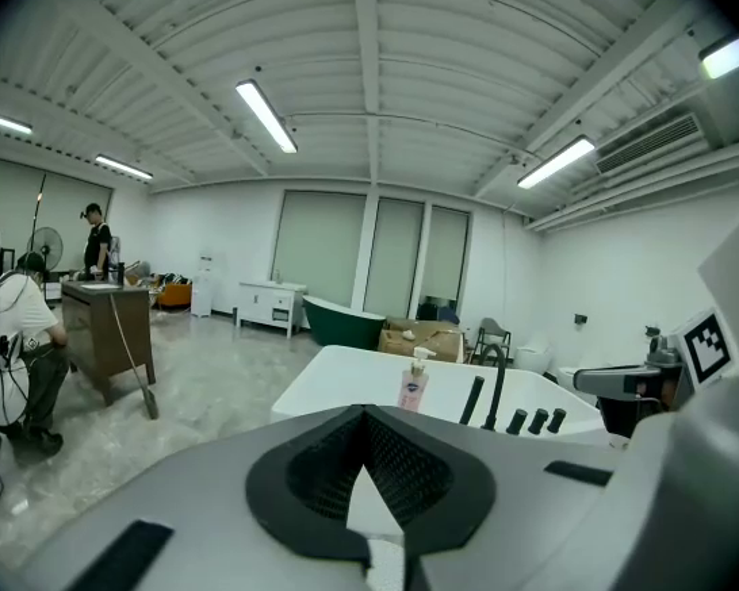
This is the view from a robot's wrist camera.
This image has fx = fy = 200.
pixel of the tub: (334,379)
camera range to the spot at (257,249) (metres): 3.50
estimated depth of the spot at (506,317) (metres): 3.38
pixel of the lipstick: lipstick not found
